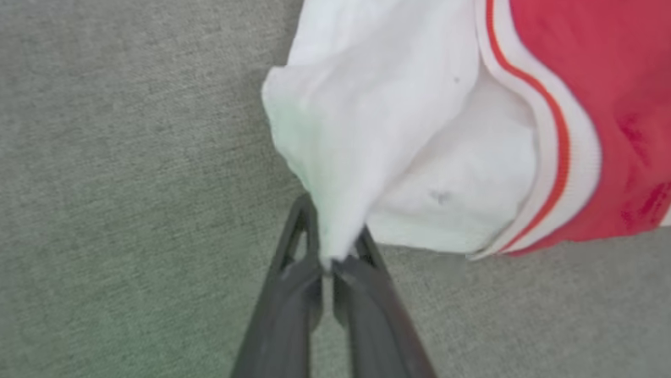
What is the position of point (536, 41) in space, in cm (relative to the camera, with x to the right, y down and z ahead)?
(7.4, -5.4, 14.9)

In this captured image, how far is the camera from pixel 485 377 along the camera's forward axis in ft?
0.50

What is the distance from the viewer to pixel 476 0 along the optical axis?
0.14 m

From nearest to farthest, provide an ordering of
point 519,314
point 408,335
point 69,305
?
point 408,335 < point 69,305 < point 519,314

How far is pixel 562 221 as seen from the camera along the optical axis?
0.432 feet

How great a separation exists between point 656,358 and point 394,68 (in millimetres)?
163

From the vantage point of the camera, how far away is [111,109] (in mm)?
129

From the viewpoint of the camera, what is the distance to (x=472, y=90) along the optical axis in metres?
0.13

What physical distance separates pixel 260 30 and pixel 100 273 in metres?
0.09

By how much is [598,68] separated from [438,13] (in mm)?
71

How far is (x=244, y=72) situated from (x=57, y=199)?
69 mm

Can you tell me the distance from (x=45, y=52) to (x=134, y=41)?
28 millimetres

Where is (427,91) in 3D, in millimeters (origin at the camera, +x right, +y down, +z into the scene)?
(26, -27, 116)

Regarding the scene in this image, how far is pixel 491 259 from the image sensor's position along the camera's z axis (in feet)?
0.50

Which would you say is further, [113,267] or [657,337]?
[657,337]

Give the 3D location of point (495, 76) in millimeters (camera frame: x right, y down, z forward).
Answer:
(53, -37, 136)

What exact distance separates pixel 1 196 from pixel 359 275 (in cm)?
11.2

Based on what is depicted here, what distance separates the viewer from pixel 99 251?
0.408 feet

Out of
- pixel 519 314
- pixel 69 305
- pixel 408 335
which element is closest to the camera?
pixel 408 335

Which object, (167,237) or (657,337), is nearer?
(167,237)

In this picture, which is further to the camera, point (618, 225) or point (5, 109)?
point (618, 225)

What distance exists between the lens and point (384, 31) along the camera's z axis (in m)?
0.13

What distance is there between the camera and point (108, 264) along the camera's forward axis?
12.5 centimetres
